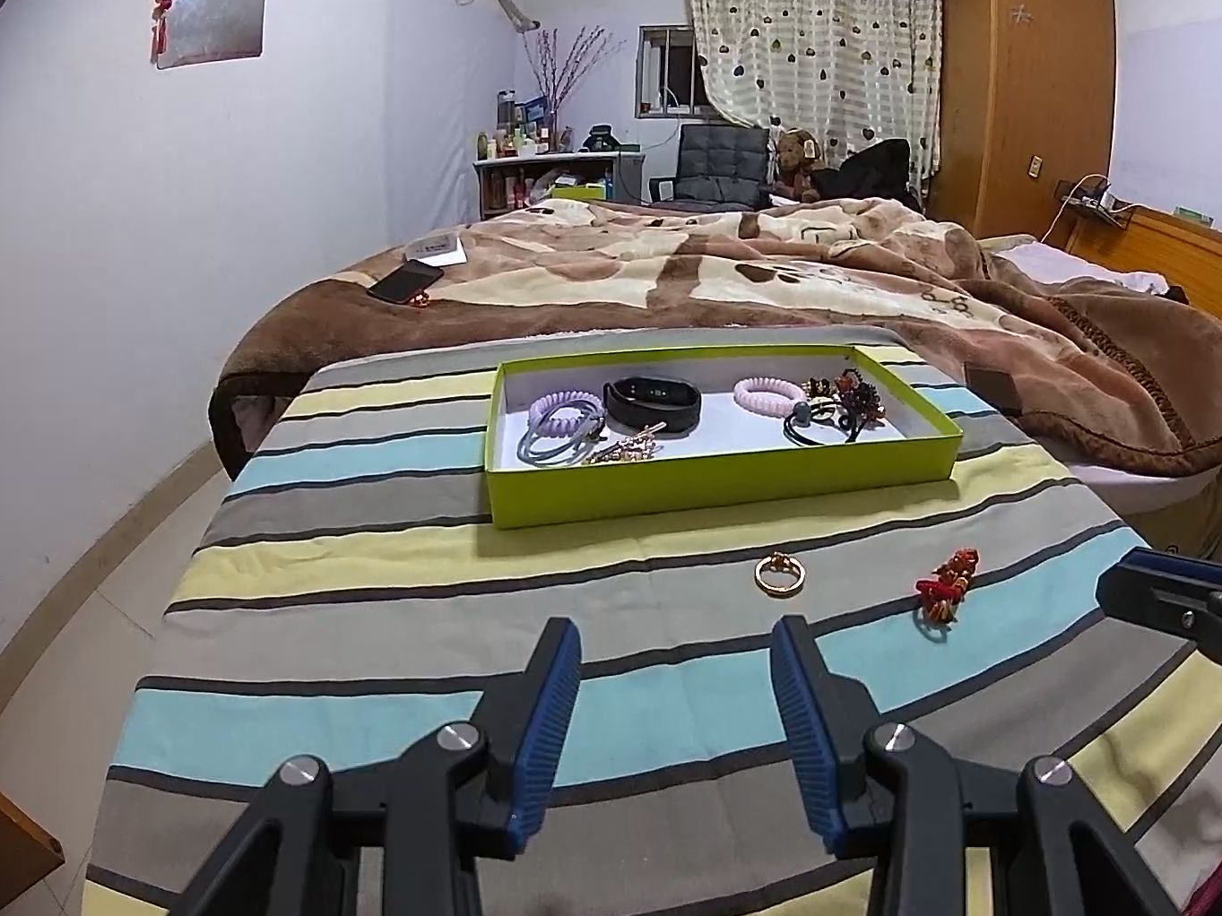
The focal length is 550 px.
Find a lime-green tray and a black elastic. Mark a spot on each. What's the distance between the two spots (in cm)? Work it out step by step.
Lime-green tray: pixel (528, 497), depth ≈ 26.1 cm
Black elastic: pixel (637, 404), depth ≈ 34.7 cm
Offset in the image plane ≈ 7.5 cm
Depth offset = 34.7 − 26.1 = 8.6 cm
Distance = √(offset in the image plane² + depth offset²) = √(7.5² + 8.6²) = 11.4 cm
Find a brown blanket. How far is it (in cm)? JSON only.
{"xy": [1140, 380], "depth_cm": 64.1}
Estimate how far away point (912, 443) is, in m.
0.297
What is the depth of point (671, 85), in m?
2.271
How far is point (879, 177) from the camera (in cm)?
211.3
